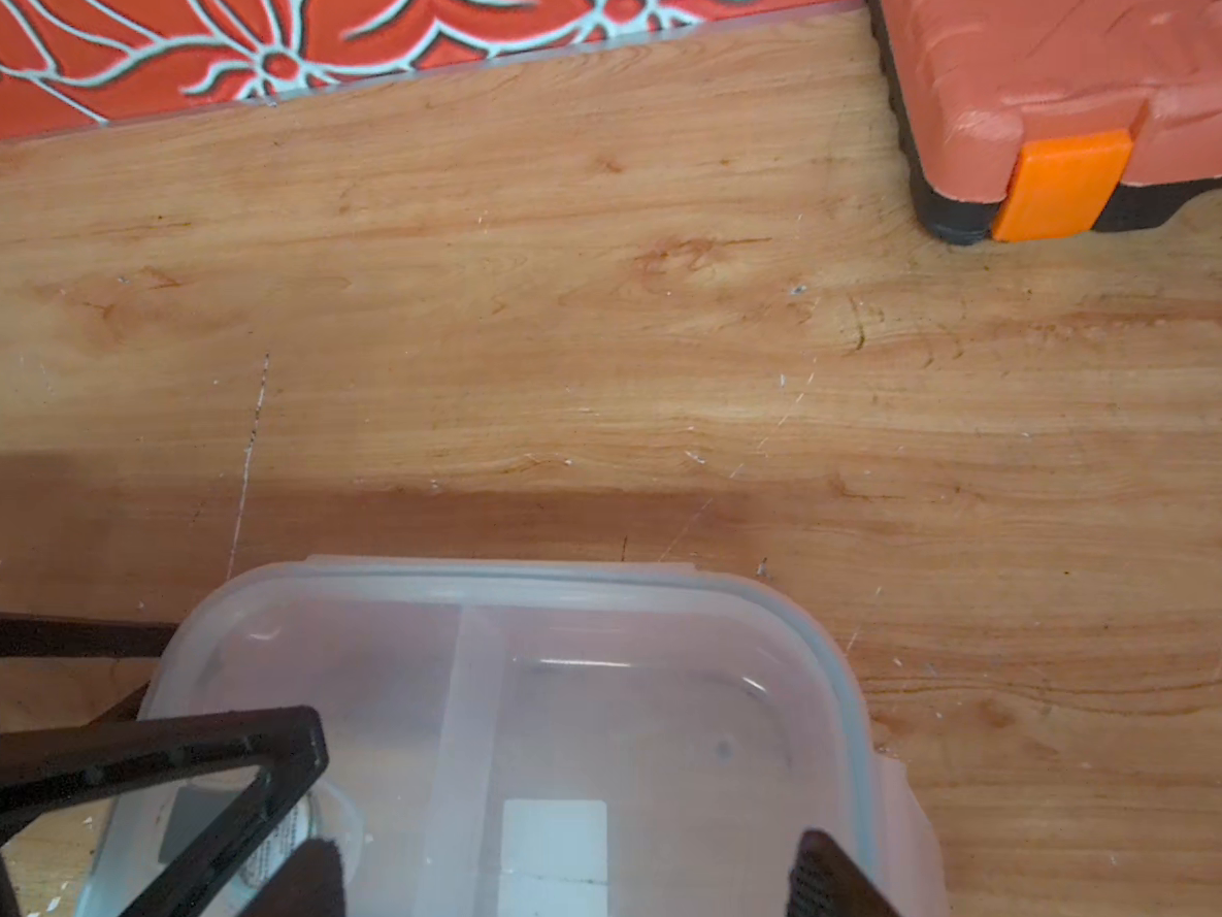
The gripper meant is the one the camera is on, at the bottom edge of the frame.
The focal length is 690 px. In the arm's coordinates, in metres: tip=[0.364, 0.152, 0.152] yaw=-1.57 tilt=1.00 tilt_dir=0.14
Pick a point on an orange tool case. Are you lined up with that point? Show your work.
Orange tool case: at (1147, 40)
Going straight down, the gripper lands at: (663, 893)
Offset right in the image ≈ 0.192 m
Offset up in the image ≈ 0.246 m
Image right, in the arm's axes = (cos(yaw), sin(yaw)) = (cos(-1.57), sin(-1.57)) = (0.001, -1.000)
Image up, in the arm's axes = (-sin(yaw), cos(yaw)) = (1.000, 0.001)
Move = offset right · image right + offset up · image up = 0.192 · (0.001, -1.000) + 0.246 · (1.000, 0.001) = (0.246, -0.192) m
Goal = tip + move = (0.364, 0.152) + (0.246, -0.192) = (0.610, -0.040) m
Distance to move = √(0.246² + (-0.192)²) = 0.312 m
Lined up (within 0.02 m)? 0.312 ≥ 0.02, so no
